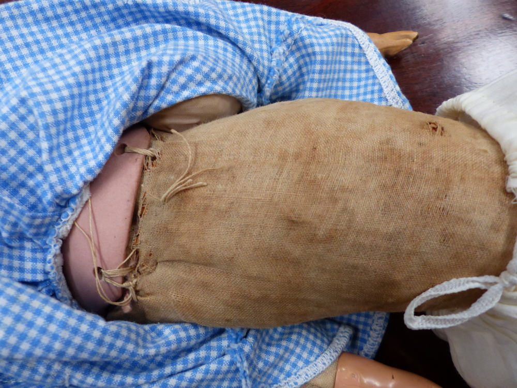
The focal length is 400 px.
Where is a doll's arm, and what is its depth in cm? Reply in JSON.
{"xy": [194, 113], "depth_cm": 17.5}
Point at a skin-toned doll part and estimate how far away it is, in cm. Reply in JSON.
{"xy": [105, 225], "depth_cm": 15.6}
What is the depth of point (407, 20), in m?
0.251
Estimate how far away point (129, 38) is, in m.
0.168
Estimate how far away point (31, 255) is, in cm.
15.2
